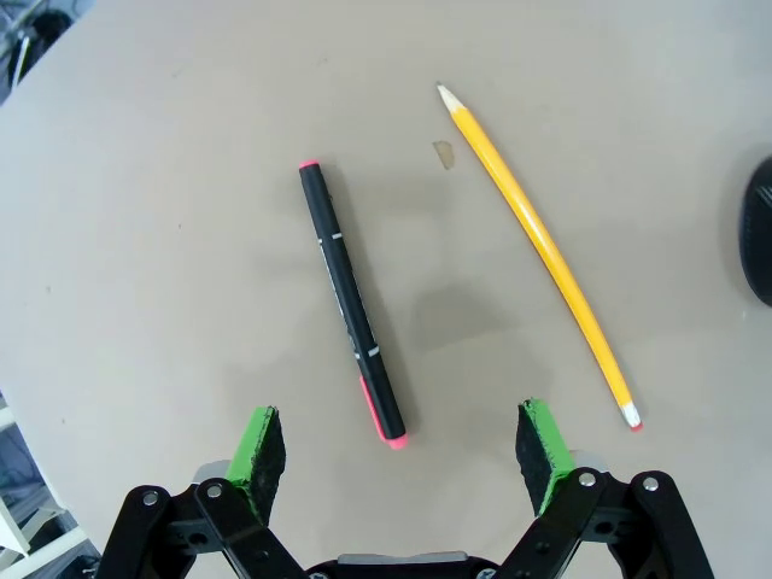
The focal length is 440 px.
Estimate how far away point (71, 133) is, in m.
0.197
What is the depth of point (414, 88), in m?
0.172
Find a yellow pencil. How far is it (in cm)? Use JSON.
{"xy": [537, 235], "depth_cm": 17.2}
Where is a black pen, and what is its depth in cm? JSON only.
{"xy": [351, 303], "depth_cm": 18.4}
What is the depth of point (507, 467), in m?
0.199
